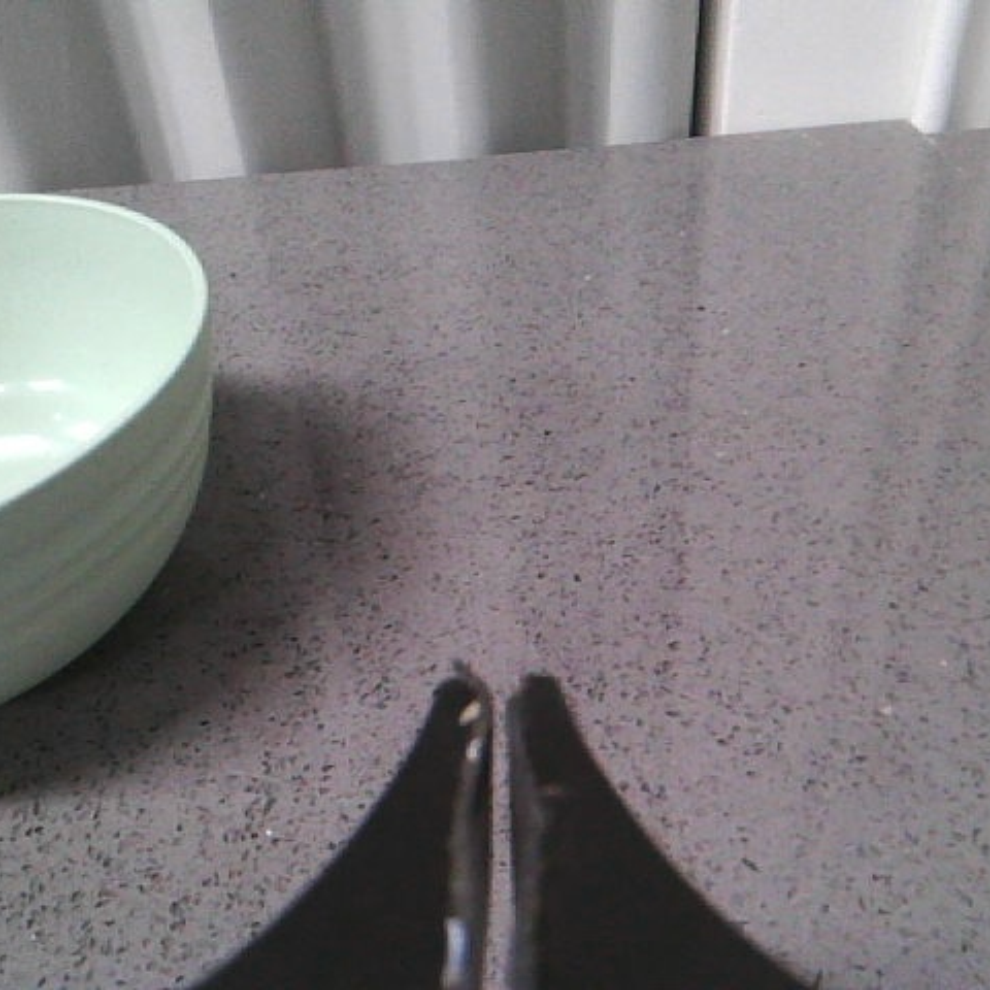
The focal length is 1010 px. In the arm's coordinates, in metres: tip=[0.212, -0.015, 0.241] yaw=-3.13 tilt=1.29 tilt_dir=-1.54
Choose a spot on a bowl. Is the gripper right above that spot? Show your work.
Bowl: at (17, 366)
Going straight down, the gripper lands: below the picture
Gap right in the picture ≈ -0.170 m
Gap up in the picture ≈ 0.239 m
Picture right, in the arm's axes = (cos(yaw), sin(yaw)) = (cos(-3.13), sin(-3.13)) = (-1.000, -0.012)
Picture up, in the arm's axes = (-sin(yaw), cos(yaw)) = (0.012, -1.000)
Move = gap right · picture right + gap up · picture up = -0.170 · (-1.000, -0.012) + 0.239 · (0.012, -1.000) = (0.173, -0.237) m
New position = tip + move = (0.212, -0.015) + (0.173, -0.237) = (0.385, -0.252) m
Distance to move = √(0.173² + (-0.237)²) = 0.293 m
Lined up (within 0.02 m)? 0.293 ≥ 0.02, so no
